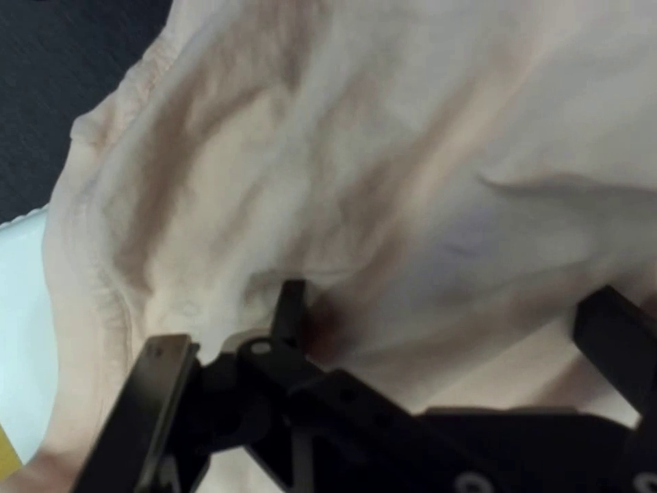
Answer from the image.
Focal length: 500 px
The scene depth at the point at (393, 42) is 135 millimetres.
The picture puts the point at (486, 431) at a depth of 90 millimetres.
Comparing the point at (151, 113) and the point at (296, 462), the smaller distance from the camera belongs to the point at (296, 462).
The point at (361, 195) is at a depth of 145 millimetres.
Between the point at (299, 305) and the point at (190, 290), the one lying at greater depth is the point at (190, 290).
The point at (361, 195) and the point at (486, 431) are 76 millimetres apart.
